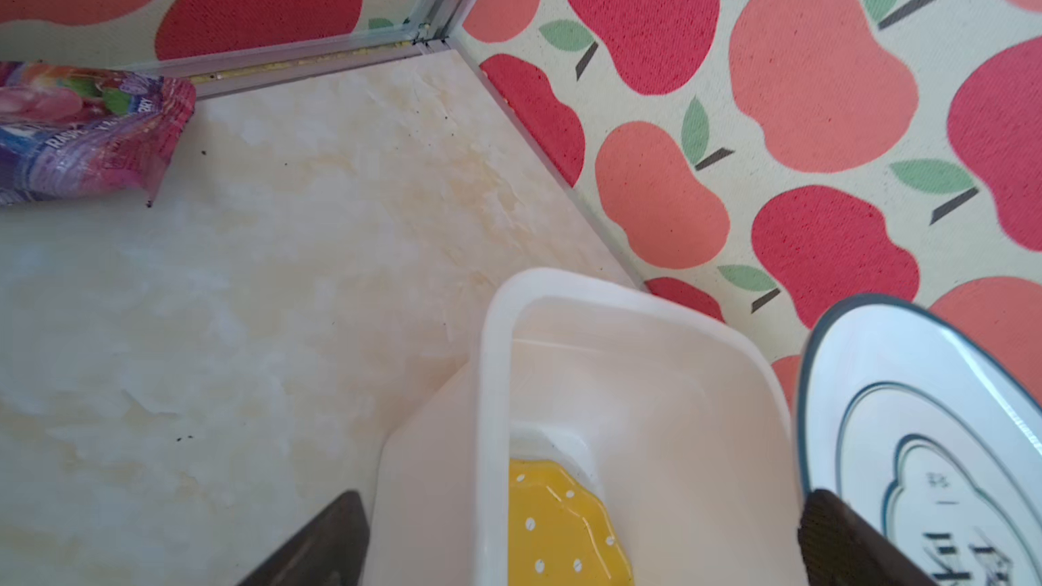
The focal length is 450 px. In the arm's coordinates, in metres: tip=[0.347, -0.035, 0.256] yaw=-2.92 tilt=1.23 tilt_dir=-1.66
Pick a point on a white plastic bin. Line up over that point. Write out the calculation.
White plastic bin: pixel (688, 380)
Where the gripper would land: (292, 573)
Gap right in the picture ~ 0.191 m
Gap up in the picture ~ 0.111 m
Picture right, in the arm's axes = (cos(yaw), sin(yaw)) = (cos(-2.92), sin(-2.92)) = (-0.976, -0.220)
Picture up, in the arm's axes = (-sin(yaw), cos(yaw)) = (0.220, -0.976)
Move = gap right * picture right + gap up * picture up = 0.191 * (-0.976, -0.220) + 0.111 * (0.220, -0.976) = (-0.162, -0.150) m
Goal = tip + move = (0.347, -0.035) + (-0.162, -0.150) = (0.185, -0.185) m
Length of the move = sqrt((-0.162)**2 + (-0.150)**2) = 0.221 m
Lined up before the move (within 0.02 m)? 0.221 >= 0.02, so no
